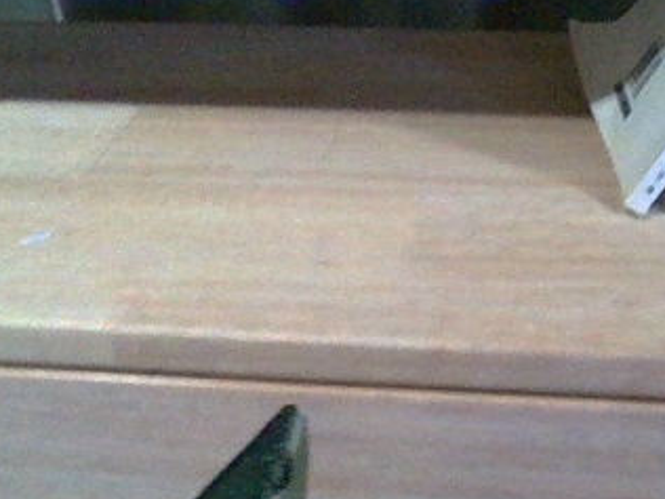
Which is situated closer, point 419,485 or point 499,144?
point 419,485

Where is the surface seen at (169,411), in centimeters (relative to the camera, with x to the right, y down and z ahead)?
(-5.2, 5.2, 27.4)

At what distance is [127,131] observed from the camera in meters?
0.399

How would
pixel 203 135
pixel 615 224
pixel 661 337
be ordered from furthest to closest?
pixel 203 135 > pixel 615 224 > pixel 661 337

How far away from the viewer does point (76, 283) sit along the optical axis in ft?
0.946

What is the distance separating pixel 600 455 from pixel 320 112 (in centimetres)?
22.0

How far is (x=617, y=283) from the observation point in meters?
0.271

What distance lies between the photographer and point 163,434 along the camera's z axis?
281mm

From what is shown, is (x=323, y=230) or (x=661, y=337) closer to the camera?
(x=661, y=337)

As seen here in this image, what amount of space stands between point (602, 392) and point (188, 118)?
247mm

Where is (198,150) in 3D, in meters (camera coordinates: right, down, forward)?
(-0.058, -0.043, 0.377)

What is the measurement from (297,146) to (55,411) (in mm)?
156

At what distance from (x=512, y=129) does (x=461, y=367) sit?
6.54 inches

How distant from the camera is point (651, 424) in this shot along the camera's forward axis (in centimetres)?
24.7

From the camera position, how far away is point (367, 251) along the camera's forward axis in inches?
11.65

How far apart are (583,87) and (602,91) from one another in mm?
15

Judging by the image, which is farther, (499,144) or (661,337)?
(499,144)

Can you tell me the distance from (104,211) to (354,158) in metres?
0.104

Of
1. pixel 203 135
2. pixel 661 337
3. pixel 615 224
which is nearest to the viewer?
pixel 661 337

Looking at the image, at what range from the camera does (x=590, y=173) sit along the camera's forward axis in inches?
13.35

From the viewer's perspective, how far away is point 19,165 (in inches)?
14.72

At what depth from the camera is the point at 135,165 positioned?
0.367 m

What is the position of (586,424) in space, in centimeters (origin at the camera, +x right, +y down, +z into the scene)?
(7.8, 5.4, 25.1)
